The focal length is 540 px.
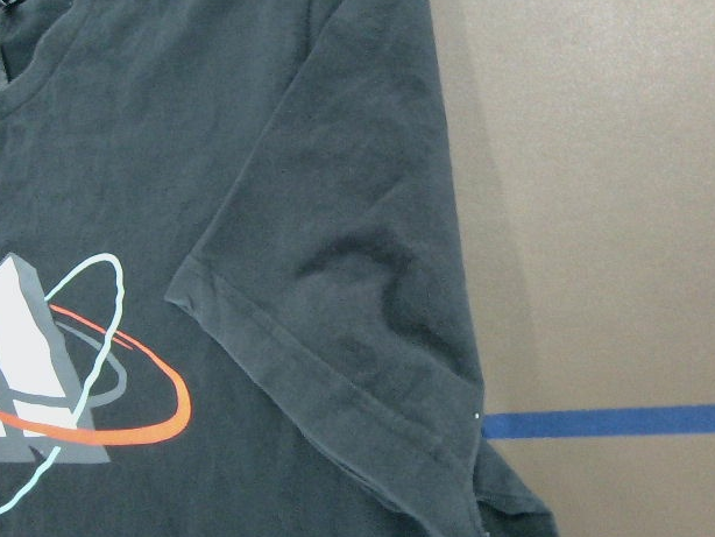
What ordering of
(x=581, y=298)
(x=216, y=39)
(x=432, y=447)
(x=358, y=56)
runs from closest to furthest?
(x=432, y=447) → (x=581, y=298) → (x=358, y=56) → (x=216, y=39)

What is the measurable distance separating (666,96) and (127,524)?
29.9cm

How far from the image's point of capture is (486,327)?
0.697ft

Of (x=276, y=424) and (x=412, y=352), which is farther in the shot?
(x=276, y=424)

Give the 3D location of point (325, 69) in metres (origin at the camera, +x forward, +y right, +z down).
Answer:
(0.232, -0.014, -0.086)

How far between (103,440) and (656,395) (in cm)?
25.1

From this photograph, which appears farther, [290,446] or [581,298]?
[290,446]

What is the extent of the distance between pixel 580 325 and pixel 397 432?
0.08 m

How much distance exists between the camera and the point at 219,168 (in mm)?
254

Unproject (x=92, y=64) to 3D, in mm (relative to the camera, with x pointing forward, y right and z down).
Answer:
(284, -140, -108)

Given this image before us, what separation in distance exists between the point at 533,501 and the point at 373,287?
0.325 ft

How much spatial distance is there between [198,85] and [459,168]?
0.13m

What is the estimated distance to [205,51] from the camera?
260mm

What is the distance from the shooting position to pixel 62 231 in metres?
0.29

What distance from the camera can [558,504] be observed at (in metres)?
0.20

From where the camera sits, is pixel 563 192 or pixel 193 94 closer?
pixel 563 192

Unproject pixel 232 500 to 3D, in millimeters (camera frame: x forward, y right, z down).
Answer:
(242, -56, 104)

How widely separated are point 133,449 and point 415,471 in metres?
0.16

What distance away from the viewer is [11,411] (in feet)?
0.96

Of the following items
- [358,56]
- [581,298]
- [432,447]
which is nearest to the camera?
[432,447]

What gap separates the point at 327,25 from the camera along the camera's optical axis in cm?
23.3

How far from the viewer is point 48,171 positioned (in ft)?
0.95

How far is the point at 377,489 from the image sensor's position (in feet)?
0.58
